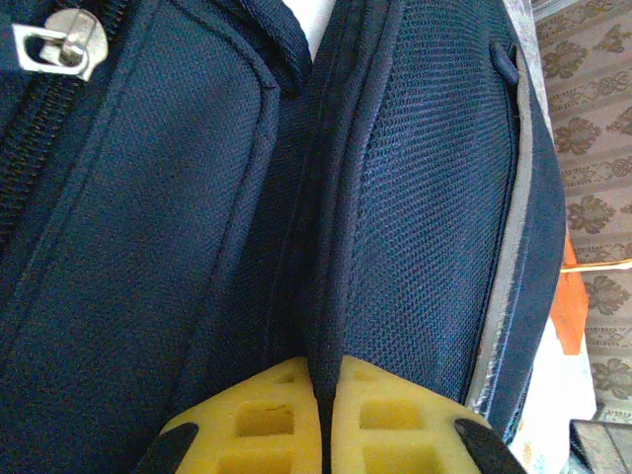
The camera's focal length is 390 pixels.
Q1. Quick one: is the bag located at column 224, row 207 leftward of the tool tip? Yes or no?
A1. Yes.

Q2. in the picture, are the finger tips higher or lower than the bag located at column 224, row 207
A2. In the picture, the finger tips appear lower than the bag located at column 224, row 207.

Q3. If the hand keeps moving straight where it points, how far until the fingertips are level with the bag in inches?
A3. About 0.8 inches along the axis.

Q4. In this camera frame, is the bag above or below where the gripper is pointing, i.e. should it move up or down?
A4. Direction: up.

